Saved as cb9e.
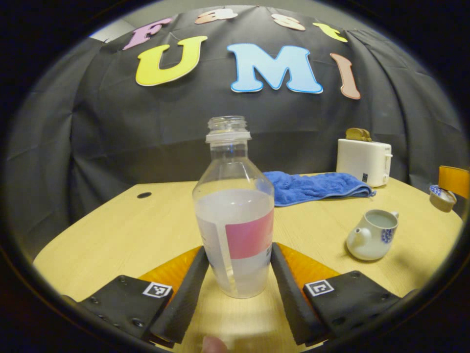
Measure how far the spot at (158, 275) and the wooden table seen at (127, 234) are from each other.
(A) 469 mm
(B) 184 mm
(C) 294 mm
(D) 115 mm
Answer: (C)
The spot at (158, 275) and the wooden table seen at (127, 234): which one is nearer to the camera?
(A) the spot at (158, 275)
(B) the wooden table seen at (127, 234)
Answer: (A)
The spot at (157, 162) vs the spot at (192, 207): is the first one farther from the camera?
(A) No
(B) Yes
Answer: (B)
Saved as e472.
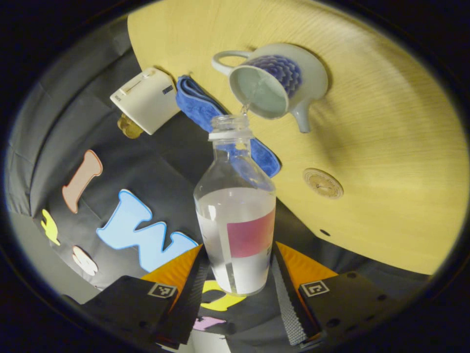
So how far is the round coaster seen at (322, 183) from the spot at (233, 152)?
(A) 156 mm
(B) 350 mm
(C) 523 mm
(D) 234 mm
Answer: (D)
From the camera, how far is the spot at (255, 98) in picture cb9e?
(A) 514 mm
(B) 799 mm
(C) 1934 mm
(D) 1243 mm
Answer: (A)
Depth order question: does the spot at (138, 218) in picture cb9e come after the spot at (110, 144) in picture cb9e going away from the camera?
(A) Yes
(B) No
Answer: (B)
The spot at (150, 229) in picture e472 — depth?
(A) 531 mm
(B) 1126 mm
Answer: (A)
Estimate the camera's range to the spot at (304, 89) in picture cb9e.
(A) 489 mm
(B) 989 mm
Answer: (A)
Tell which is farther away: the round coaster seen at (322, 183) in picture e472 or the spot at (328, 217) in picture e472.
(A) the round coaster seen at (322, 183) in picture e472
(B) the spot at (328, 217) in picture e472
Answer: (B)
